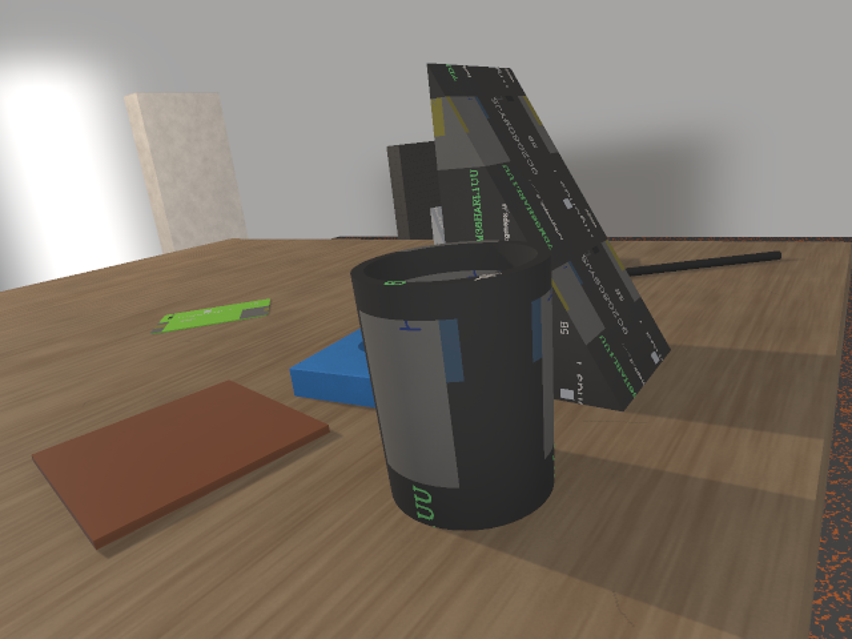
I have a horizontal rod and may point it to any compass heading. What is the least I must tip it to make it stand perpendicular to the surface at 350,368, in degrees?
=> 89
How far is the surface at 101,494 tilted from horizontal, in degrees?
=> 0
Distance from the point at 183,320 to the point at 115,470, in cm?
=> 25
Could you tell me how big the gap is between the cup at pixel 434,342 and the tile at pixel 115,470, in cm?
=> 4
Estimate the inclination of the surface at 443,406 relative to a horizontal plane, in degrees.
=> 88
